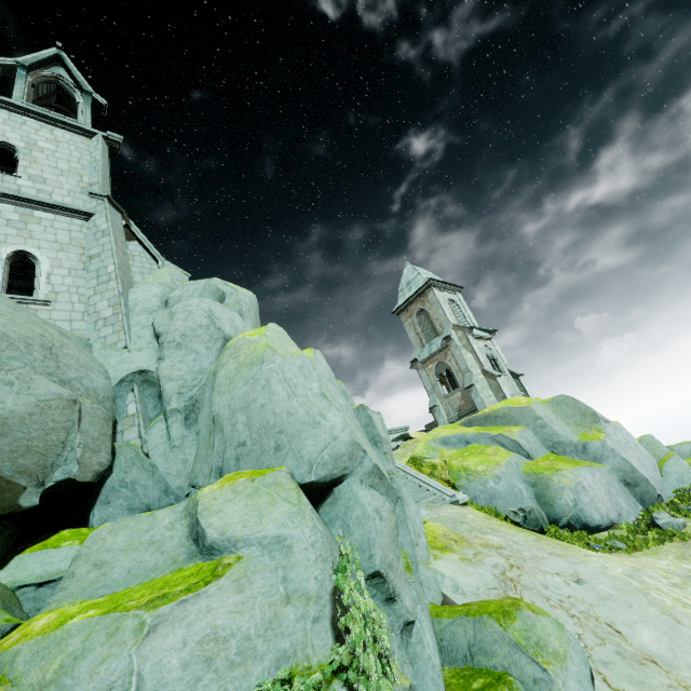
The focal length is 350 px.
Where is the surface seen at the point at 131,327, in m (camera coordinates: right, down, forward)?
(-6.77, -0.56, 10.91)

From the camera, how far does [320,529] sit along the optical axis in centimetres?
509

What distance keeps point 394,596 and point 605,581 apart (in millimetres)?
6857

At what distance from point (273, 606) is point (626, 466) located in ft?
67.4

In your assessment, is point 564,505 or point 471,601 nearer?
point 471,601

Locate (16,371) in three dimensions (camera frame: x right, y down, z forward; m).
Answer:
(-5.48, 0.44, 5.75)

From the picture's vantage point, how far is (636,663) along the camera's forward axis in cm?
665

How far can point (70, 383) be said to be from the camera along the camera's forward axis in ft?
26.4

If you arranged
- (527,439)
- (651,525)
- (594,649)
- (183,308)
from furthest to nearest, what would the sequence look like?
(527,439) → (651,525) → (183,308) → (594,649)

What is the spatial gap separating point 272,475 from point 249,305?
333 inches

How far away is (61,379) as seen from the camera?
7852 millimetres

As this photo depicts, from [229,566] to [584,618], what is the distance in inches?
329

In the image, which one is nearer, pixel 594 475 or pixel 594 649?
pixel 594 649

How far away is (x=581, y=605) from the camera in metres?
8.18

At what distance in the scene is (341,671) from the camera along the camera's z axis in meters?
3.74

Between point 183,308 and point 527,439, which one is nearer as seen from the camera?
point 183,308

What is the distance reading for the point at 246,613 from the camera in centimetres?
398

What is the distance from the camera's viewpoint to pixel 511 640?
646cm

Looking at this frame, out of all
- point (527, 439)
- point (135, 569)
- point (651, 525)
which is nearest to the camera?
point (135, 569)

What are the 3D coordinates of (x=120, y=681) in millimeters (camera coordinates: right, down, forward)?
(-2102, 3141, 3227)

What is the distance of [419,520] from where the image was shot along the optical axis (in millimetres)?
9852

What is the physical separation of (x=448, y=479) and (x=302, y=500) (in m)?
14.0

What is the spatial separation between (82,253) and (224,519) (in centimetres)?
1198
